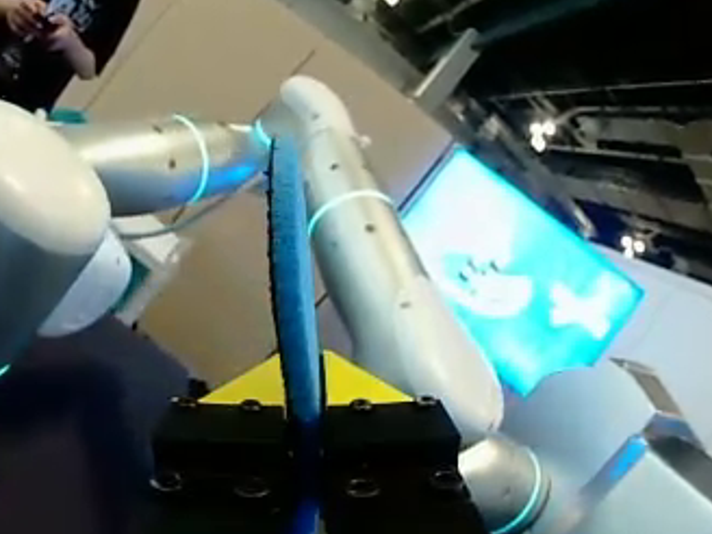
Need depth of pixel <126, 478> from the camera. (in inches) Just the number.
25.4
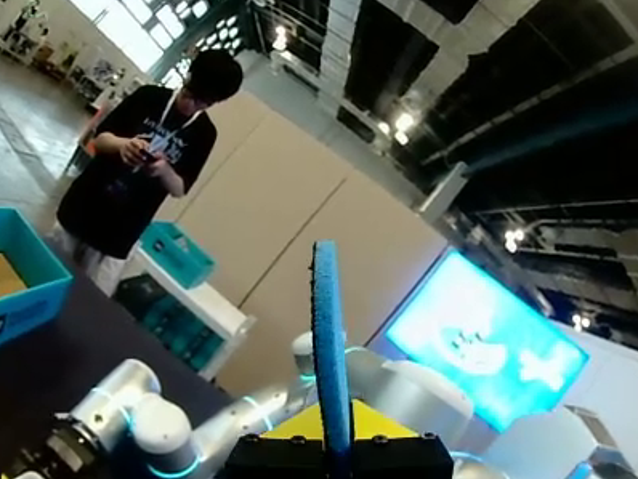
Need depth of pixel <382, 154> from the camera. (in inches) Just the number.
303.1
